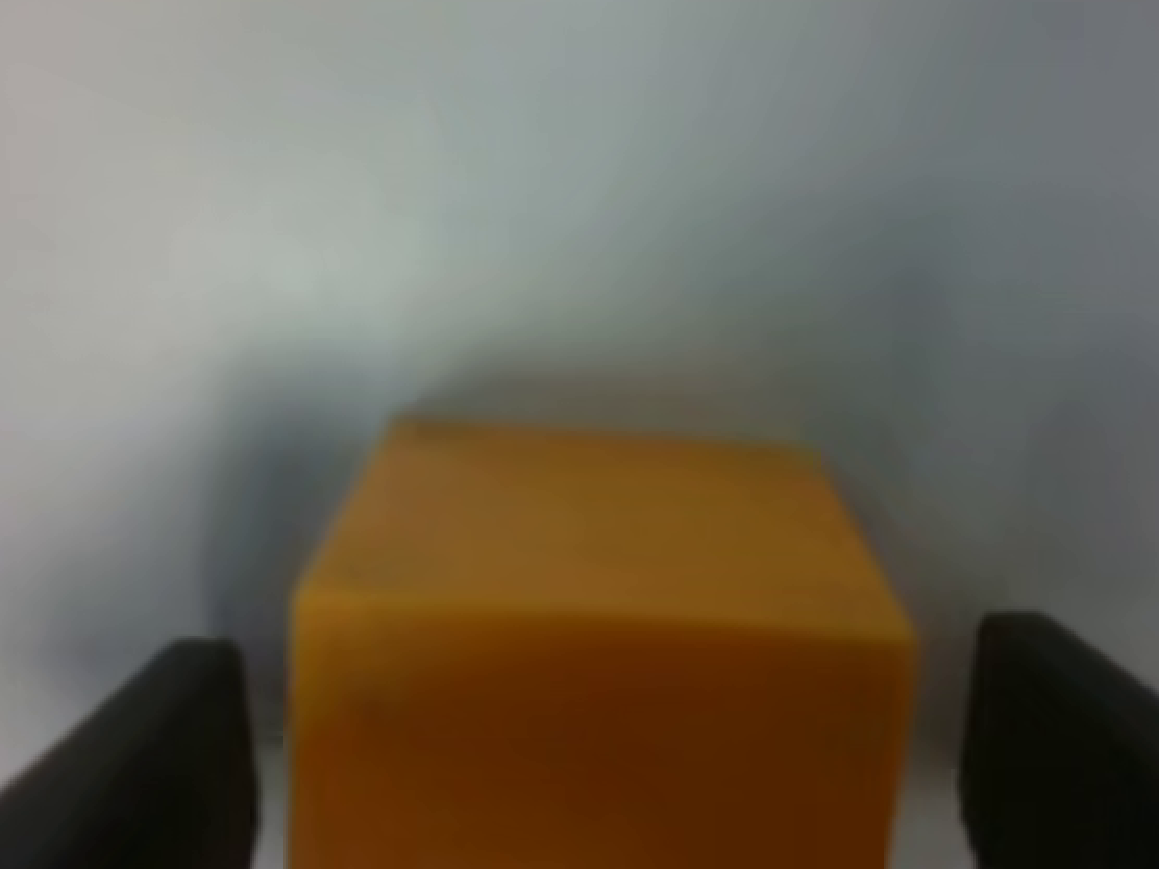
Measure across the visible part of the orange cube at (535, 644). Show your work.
Actual size: about 4.2 cm
Opposite edges: (290, 644), (914, 644)
Apparent size = 914 - 290 = 624 px
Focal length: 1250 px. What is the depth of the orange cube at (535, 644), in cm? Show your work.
Depth = focal length * actual size / apparent size = 1250 * 4.2 / 624 = 8.4 cm
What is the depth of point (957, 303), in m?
0.114
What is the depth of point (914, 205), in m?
0.112
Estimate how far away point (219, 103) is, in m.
0.110
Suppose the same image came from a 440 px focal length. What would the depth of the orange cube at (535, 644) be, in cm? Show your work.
Depth = focal length * actual size / apparent size = 440 * 4.2 / 624 = 3.0 cm
